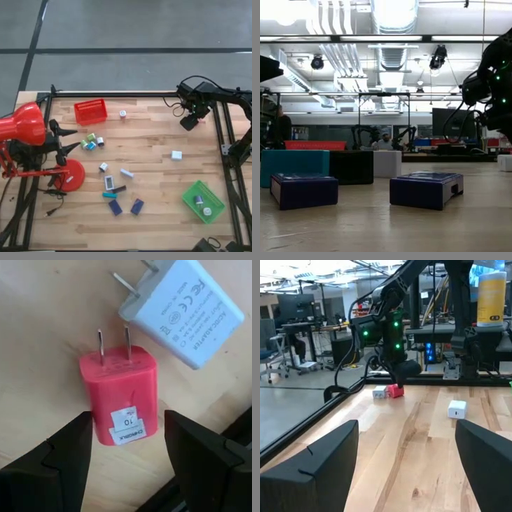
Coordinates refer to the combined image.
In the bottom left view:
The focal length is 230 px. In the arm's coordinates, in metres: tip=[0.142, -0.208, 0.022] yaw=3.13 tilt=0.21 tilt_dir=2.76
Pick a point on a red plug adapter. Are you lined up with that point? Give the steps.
Red plug adapter: at (120, 386)
Going straight down, the gripper lands at: (132, 421)
Gap right in the picture ≈ -0.006 m
Gap up in the picture ≈ 0.018 m
Picture right, in the arm's axes = (cos(yaw), sin(yaw)) = (cos(3.13), sin(3.13)) = (-1.000, 0.012)
Picture up, in the arm's axes = (-sin(yaw), cos(yaw)) = (-0.012, -1.000)
Move = gap right · picture right + gap up · picture up = -0.006 · (-1.000, 0.012) + 0.018 · (-0.012, -1.000) = (0.006, -0.018) m
Target = tip + move = (0.142, -0.208) + (0.006, -0.018) = (0.148, -0.226) m
Length of the move = √(0.006² + (-0.018)²) = 0.019 m
Lined up (within 0.02 m)? 0.019 < 0.02, so yes
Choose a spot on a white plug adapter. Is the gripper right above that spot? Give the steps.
White plug adapter: at (182, 308)
Going straight down, the gripper lands at: (132, 421)
Gap right in the picture ≈ 0.023 m
Gap up in the picture ≈ 0.050 m
Picture right, in the arm's axes = (cos(yaw), sin(yaw)) = (cos(3.13), sin(3.13)) = (-1.000, 0.012)
Picture up, in the arm's axes = (-sin(yaw), cos(yaw)) = (-0.012, -1.000)
Move = gap right · picture right + gap up · picture up = 0.023 · (-1.000, 0.012) + 0.050 · (-0.012, -1.000) = (-0.024, -0.050) m
Target = tip + move = (0.142, -0.208) + (-0.024, -0.050) = (0.118, -0.258) m
Length of the move = √((-0.024)² + (-0.050)²) = 0.055 m
Lined up (within 0.02 m)? 0.055 ≥ 0.02, so no
